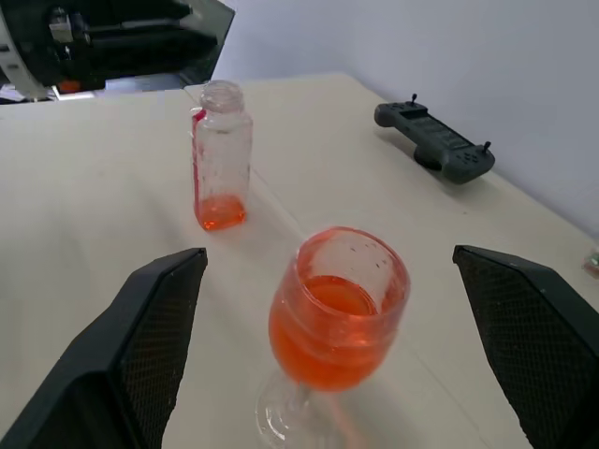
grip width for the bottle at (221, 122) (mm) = 55
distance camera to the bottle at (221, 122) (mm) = 327
